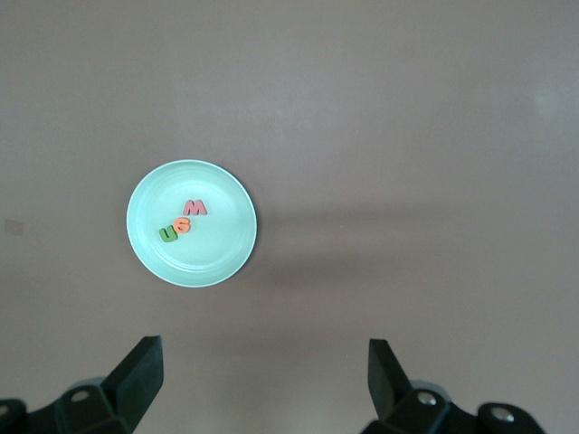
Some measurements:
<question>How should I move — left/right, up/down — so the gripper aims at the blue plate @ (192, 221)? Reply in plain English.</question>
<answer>The alignment correction needed for the blue plate in the gripper frame is 14.2 cm to the left and 0.9 cm up.</answer>
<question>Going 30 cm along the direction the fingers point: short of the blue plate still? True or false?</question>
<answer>True.</answer>
